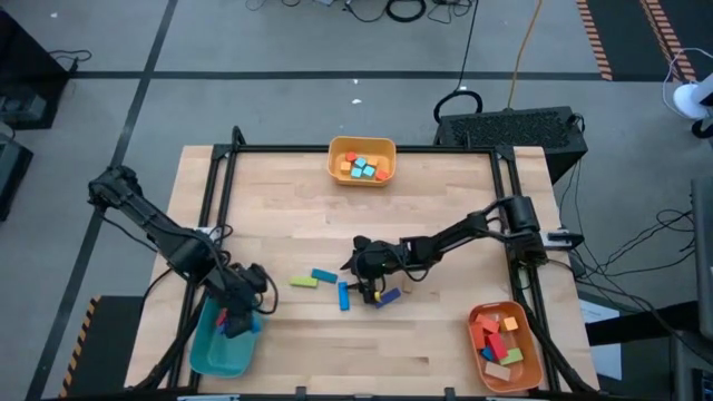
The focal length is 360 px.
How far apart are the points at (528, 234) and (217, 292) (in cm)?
59.4
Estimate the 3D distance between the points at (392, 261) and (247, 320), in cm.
34.3
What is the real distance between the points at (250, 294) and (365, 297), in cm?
33.0
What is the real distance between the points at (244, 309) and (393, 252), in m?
0.346
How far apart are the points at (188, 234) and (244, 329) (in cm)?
21.6
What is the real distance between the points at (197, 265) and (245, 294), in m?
0.101
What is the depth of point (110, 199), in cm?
65.1
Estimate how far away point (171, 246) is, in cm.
63.5
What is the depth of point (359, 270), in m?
0.872
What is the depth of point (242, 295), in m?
0.648
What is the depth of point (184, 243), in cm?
63.8
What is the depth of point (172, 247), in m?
0.634
